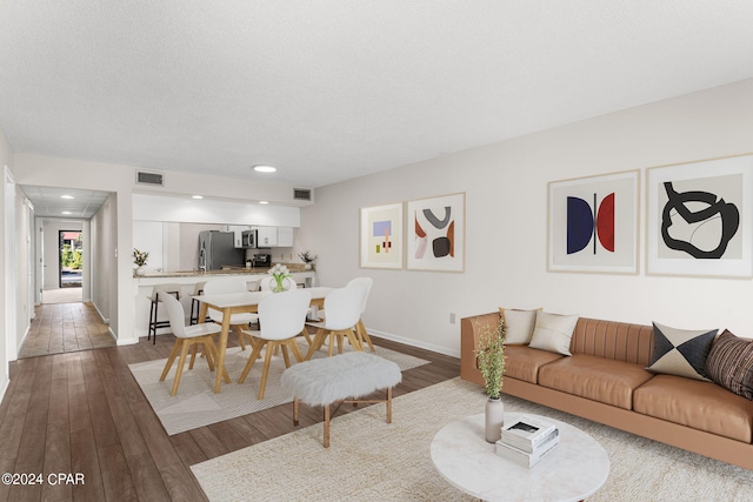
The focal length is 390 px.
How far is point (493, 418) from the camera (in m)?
1.912
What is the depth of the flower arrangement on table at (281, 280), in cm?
434.4
